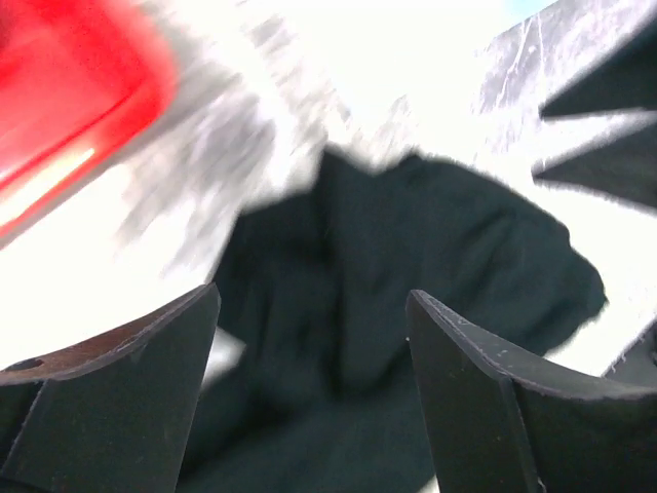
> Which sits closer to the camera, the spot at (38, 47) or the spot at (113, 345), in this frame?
the spot at (113, 345)
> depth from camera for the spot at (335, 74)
28.1 centimeters
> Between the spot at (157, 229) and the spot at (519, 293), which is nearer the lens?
the spot at (157, 229)
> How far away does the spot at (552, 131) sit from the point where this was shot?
37.7 centimeters
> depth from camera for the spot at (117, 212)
24.2 centimeters
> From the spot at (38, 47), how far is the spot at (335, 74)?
17.4 centimeters
